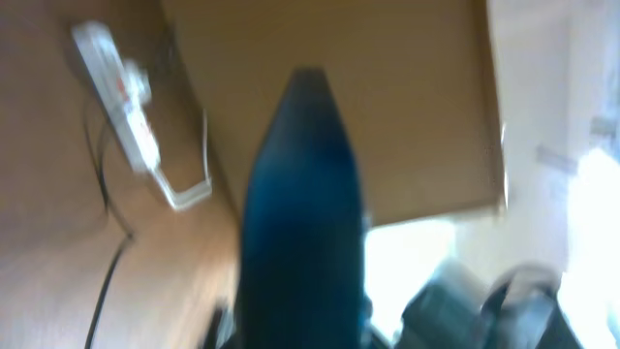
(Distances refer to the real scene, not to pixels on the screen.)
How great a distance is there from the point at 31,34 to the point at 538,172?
120.00 inches

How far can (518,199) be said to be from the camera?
8.536ft

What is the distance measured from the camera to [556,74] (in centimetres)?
224.8

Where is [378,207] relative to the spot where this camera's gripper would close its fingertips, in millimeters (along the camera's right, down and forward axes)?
(202, 64, 845)

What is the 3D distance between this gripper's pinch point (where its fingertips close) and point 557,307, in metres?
0.19

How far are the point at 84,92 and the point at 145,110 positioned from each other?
6.00 inches

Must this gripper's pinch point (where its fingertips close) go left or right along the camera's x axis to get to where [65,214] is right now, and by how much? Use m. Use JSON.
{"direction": "left", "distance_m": 0.278}

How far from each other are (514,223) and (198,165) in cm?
281.6

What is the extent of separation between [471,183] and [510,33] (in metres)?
1.89

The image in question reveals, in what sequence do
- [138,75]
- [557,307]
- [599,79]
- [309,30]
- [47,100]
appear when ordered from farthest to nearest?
[599,79], [309,30], [138,75], [47,100], [557,307]

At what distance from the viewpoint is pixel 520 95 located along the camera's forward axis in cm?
230.2

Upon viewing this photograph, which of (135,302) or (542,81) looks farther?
(542,81)

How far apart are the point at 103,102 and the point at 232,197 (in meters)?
0.52

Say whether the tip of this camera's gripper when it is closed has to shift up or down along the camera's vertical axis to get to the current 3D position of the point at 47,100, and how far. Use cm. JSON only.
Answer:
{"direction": "up", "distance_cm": 12.3}

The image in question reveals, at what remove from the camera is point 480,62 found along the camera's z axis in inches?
32.06

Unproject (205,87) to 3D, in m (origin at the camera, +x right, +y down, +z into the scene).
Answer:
(-0.289, -0.241, 0.865)

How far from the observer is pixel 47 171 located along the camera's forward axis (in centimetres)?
34.7

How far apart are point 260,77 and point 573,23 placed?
8.079 ft

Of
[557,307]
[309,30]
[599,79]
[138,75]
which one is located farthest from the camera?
[599,79]

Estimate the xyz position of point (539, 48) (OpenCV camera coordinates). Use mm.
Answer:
(1617, -893, 2203)

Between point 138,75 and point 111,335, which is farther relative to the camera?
point 138,75

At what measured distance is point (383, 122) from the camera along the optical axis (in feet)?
2.83

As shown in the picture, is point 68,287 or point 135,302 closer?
point 68,287

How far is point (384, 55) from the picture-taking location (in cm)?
81.7

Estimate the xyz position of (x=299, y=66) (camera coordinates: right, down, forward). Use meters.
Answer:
(-0.029, -0.289, 0.837)

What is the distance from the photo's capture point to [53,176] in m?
0.35

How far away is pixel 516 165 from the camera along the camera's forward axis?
250.4 centimetres
